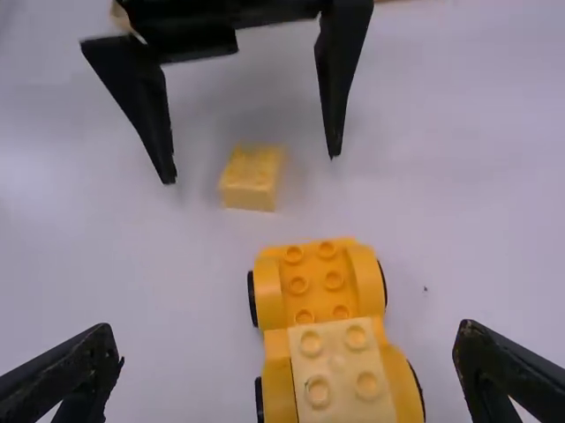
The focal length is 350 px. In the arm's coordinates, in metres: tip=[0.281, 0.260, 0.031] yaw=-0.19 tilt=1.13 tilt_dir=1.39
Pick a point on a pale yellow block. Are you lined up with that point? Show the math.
Pale yellow block: at (343, 383)
Going straight down, the gripper lands at: (288, 370)
Error right in the picture ≈ 0.018 m
Error up in the picture ≈ -0.005 m
Picture right, in the arm's axes = (cos(yaw), sin(yaw)) = (cos(-0.19), sin(-0.19)) = (0.982, -0.189)
Picture up, in the arm's axes = (-sin(yaw), cos(yaw)) = (0.189, 0.982)
Move = error right * picture right + error up * picture up = 0.018 * (0.982, -0.189) + (-0.005) * (0.189, 0.982) = (0.017, -0.008) m
Goal = tip + move = (0.281, 0.260) + (0.017, -0.008) = (0.298, 0.252) m
Length of the move = sqrt(0.017^2 + (-0.008)^2) = 0.019 m
Lined up (within 0.02 m)? 0.019 < 0.02, so yes
